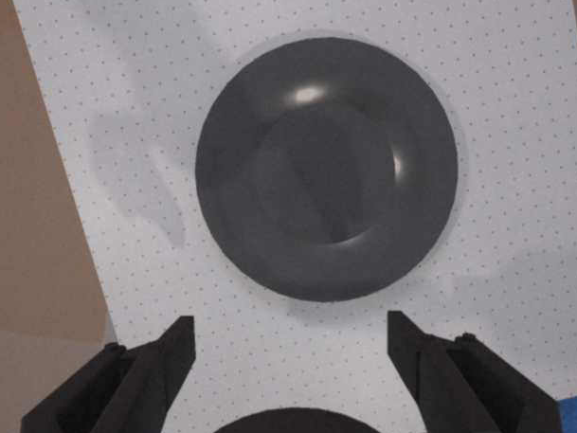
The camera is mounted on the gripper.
**Question:** Checking: how far is the plate near column 326, row 170 from my camera right now?
**Answer:** roughly 220 millimeters

**Question:** How long would a straight line from the plate near column 326, row 170 to the point at column 178, row 100 be?
**Answer:** roughly 97 millimeters

**Question:** How far off is the point at column 104, row 42 from whoever took this picture?
**Answer:** roughly 218 millimeters

**Question:** I want to know how far the point at column 178, row 100 is from the camera.
**Answer:** roughly 221 millimeters

**Question:** Estimate depth: the point at column 442, row 309.
**Answer:** roughly 231 millimeters

**Question:** Calculate the distance from the point at column 512, row 168 to the point at column 212, row 134.
**Answer:** roughly 181 millimeters

